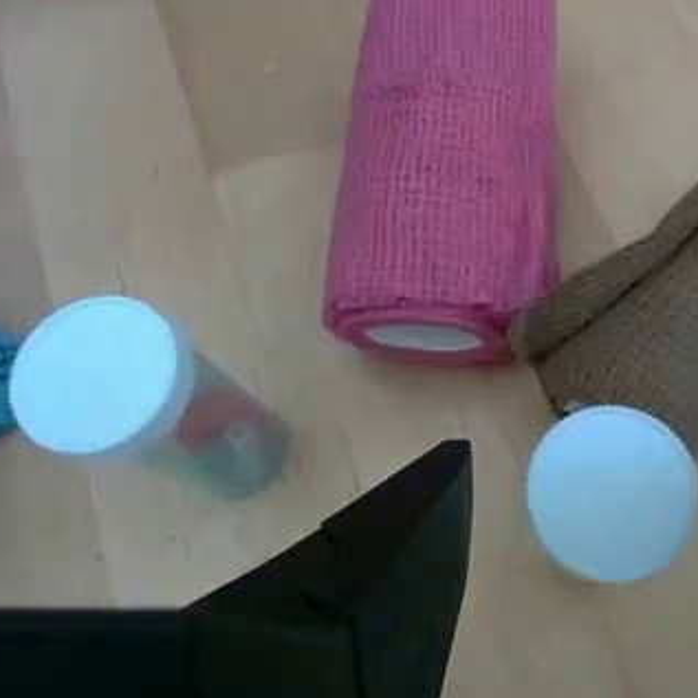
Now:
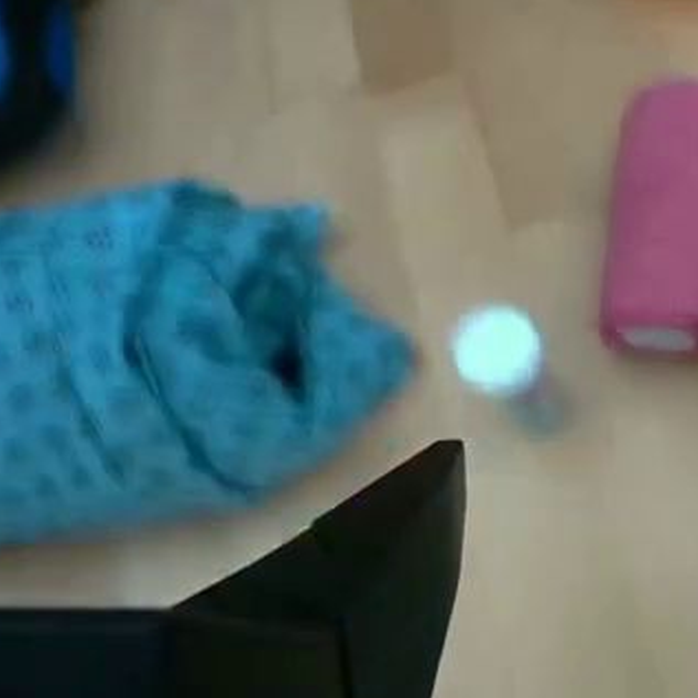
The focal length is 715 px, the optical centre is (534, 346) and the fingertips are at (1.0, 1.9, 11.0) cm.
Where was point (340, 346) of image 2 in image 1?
out of view
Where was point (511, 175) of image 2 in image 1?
[212, 93]
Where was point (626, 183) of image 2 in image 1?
[371, 96]
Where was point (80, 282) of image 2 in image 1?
out of view
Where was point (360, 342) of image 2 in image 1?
out of view
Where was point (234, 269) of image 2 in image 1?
out of view
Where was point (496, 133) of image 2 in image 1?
[190, 30]
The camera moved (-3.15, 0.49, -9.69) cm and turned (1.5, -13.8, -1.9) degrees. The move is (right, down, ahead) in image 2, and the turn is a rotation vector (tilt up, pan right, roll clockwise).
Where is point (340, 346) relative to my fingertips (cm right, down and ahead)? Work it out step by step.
Same point in image 1: out of view, so can't triangulate
Depth ≈ 28.6 cm
Right of the camera = (x - centre x) · depth / focal length = (340 - 534) · 28.6 / 715 = -7.8 cm
Down from the camera = (y - centre y) · depth / focal length = (346 - 346) · 28.6 / 715 = 0.0 cm
From the fingertips = (right, down, depth) - fingertips = (-7.8, 0.0, 28.6) - (1.0, 1.9, 11.0) = (-8.8, -1.9, 17.6) cm
Between the fingers? no
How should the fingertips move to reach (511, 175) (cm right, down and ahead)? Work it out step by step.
Same point in image 1: (212, 93)
Lens distortion: small
Without the rotation = (212, 93) rotated by (-1.5, 13.8, 1.9) degrees = (411, 124)
Parallax in x = 411 - 511 = -100 px
Pixels from centre = 411 - 534 = -123 px
Depth = (focal length · move right - pixels from centre · move ahead) / parallax = (715 · (-3.15) - (-123) · (-9.69)) / (-100) = (-2252.25 - 1191.87) / (-100) = -3444.12 / (-100) = 34.4 cm
Right of the camera = (x - centre x) · depth / focal length = (511 - 534) · 34.4 / 715 = -1.1 cm
Down from the camera = (y - centre y) · depth / focal length = (175 - 346) · 34.4 / 715 = -8.2 cm
From the fingertips = (right, down, depth) - fingertips = (-1.1, -8.2, 34.4) - (1.0, 1.9, 11.0) = (-2.1, -10.1, 23.4) cm
Between the fingers? no
